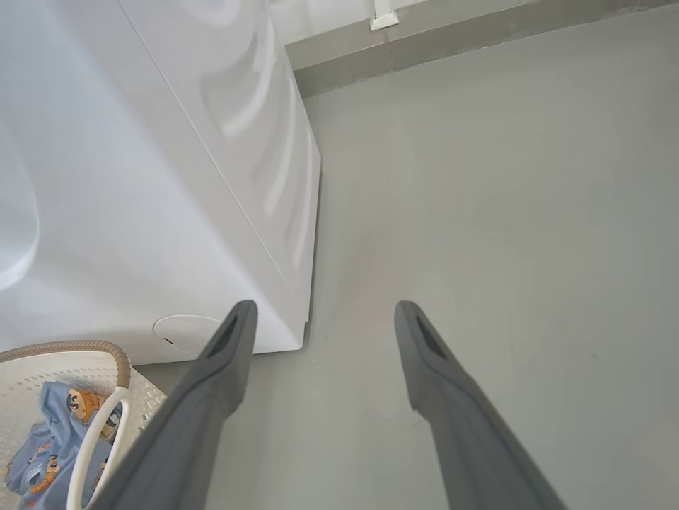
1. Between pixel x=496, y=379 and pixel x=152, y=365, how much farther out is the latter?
117 mm
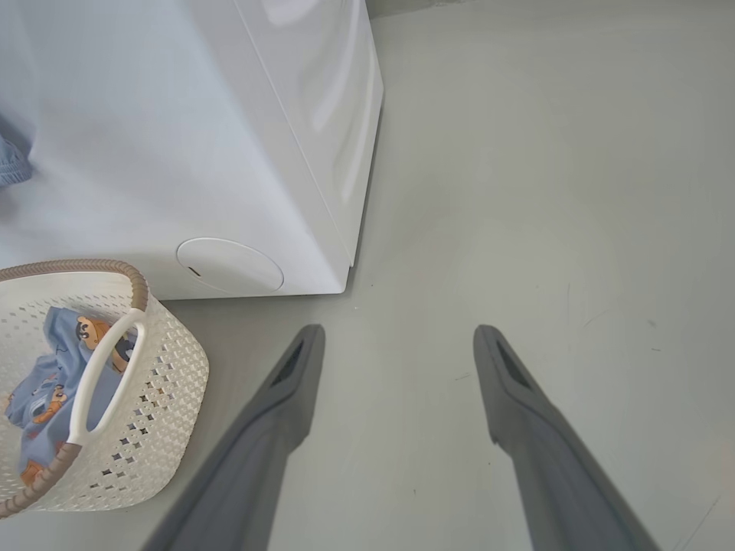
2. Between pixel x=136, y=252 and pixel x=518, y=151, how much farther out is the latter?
120 mm
